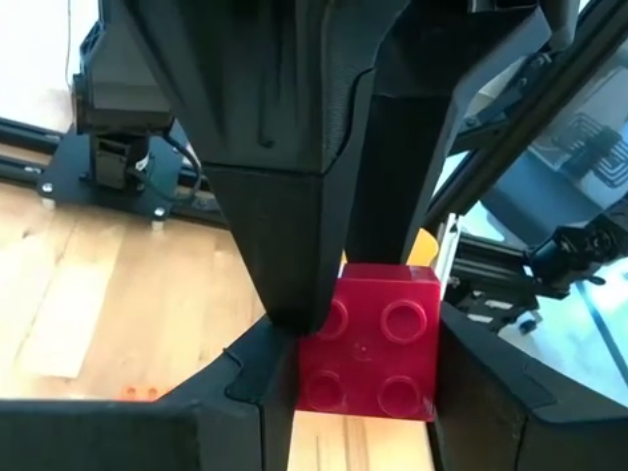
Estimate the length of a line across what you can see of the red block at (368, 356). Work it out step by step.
Actual size: about 3.4 cm
Opposite edges: (365, 415), (373, 264)
Apparent size = sqrt((373 - 365)^2 + (415 - 264)^2) = 151 px
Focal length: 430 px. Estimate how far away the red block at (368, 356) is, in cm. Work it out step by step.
Distance = focal length * actual size / apparent size = 430 * 3.4 / 151 = 9.7 cm
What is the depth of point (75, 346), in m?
0.37
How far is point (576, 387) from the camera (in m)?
0.06
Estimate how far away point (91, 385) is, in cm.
35.4
